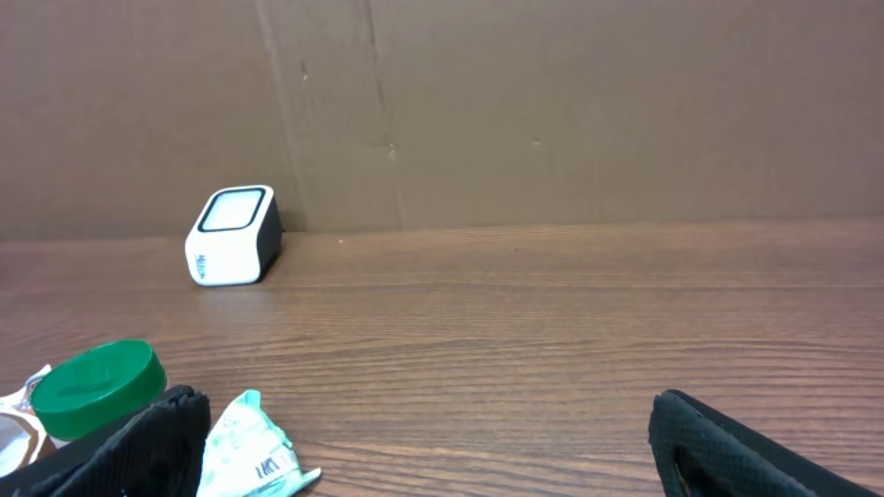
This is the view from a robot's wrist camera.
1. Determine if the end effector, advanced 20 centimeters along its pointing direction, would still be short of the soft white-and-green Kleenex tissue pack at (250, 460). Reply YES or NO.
NO
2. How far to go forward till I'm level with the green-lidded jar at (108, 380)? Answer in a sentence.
The remaining forward travel before the fingers are even with the green-lidded jar at (108, 380) is 6 inches.
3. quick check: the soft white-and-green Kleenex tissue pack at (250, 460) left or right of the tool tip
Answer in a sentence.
Relative to the gripper, the soft white-and-green Kleenex tissue pack at (250, 460) is on the left.
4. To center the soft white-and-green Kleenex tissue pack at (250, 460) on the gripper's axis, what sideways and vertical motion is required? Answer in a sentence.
To line the gripper up with the soft white-and-green Kleenex tissue pack at (250, 460) in its own frame, it should move 5 inches left and 6 inches down.
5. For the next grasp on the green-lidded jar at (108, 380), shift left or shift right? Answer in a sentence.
The green-lidded jar at (108, 380) is positioned to the gripper's left.
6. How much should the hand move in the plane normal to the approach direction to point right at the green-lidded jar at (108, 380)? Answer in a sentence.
The in-plane displacement from the gripper axis to the green-lidded jar at (108, 380) amounts to 8 inches left and 5 inches down.
